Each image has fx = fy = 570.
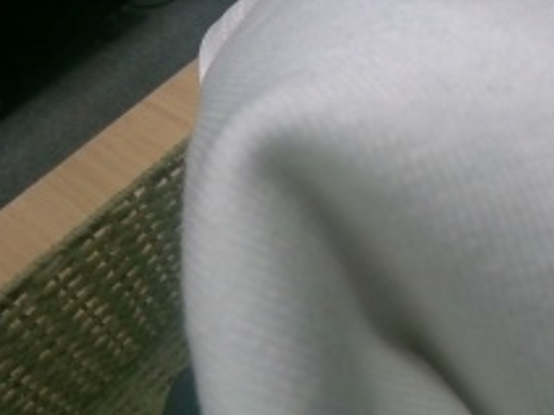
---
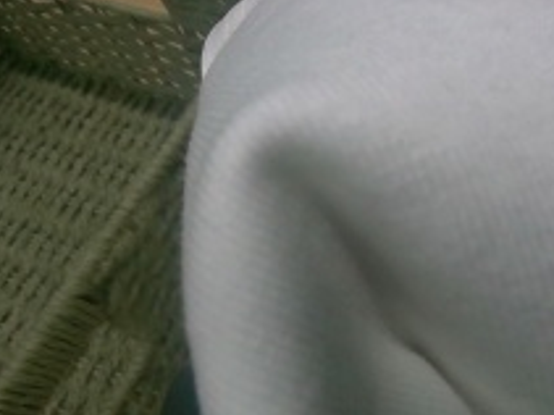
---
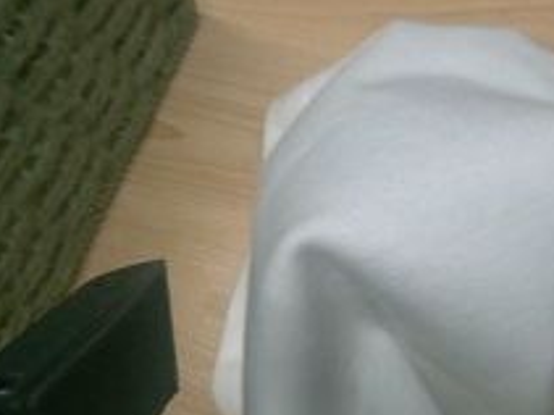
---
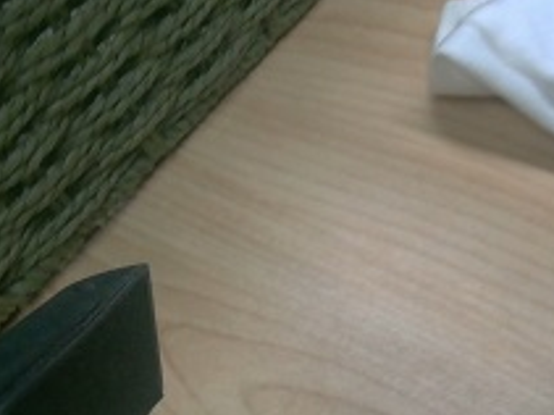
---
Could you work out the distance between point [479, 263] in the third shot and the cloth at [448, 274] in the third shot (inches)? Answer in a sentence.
The direct distance between point [479, 263] in the third shot and the cloth at [448, 274] in the third shot works out to 0.2 in.

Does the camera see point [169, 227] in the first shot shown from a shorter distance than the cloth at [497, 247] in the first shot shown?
no

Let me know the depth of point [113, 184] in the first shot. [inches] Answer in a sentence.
The z-distance from the camera to point [113, 184] in the first shot is 20.4 in.

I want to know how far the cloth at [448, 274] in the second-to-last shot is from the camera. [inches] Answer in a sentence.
From where the picture was taken, the cloth at [448, 274] in the second-to-last shot is about 3.4 in away.

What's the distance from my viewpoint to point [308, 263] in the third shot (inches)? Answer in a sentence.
In camera coordinates, point [308, 263] in the third shot has a depth of 3.4 in.

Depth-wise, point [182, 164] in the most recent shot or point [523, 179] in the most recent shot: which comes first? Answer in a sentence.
Between point [523, 179] in the most recent shot and point [182, 164] in the most recent shot, the nearer to the camera turns out to be point [523, 179] in the most recent shot.

